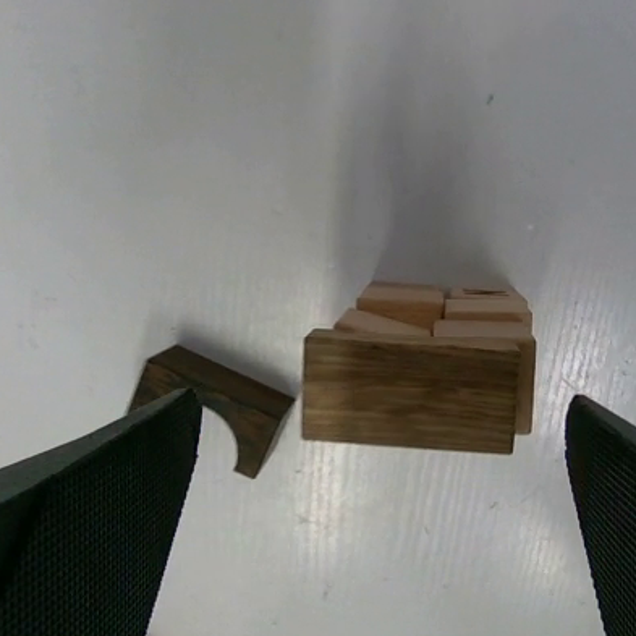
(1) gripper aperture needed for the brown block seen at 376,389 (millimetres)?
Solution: About 31 mm
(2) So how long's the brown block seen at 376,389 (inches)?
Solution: About 2.3 in
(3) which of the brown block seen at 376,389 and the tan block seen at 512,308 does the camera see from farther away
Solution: The tan block
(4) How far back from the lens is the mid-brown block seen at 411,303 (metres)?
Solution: About 0.214 m
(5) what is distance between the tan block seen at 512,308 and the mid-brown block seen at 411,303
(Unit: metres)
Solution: About 0.036 m
